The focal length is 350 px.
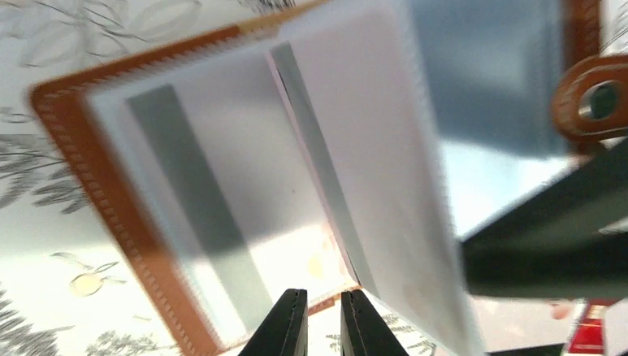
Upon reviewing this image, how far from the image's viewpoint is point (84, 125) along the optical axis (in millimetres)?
103

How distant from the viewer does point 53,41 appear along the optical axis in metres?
0.10

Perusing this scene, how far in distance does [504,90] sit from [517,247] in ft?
0.31

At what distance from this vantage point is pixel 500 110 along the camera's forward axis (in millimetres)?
140

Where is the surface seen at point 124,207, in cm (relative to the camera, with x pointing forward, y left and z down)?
(11.2, 6.0, 0.9)

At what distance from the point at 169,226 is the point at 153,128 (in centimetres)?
3.2

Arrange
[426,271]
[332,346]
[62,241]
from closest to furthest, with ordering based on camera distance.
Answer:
[426,271] < [62,241] < [332,346]

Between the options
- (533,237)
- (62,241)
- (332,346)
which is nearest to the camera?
(533,237)

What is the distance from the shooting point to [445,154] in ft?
0.45

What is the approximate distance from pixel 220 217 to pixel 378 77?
7.2 centimetres

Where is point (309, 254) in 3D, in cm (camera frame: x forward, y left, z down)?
(13.2, 0.2, 2.9)

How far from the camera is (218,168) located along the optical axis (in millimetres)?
116

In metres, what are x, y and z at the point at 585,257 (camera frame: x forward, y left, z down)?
(0.069, -0.055, 0.016)

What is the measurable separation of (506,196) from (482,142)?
0.03 meters

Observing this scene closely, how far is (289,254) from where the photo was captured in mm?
130

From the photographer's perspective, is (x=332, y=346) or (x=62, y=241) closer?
(x=62, y=241)

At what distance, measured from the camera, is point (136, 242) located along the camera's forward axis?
0.12 m

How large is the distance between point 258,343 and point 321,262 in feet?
0.23

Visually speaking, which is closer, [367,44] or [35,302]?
[367,44]

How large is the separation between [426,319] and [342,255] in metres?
0.05

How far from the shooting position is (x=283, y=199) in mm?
124

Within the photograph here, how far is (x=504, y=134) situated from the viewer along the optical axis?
0.14 meters

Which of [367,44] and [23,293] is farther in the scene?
[23,293]
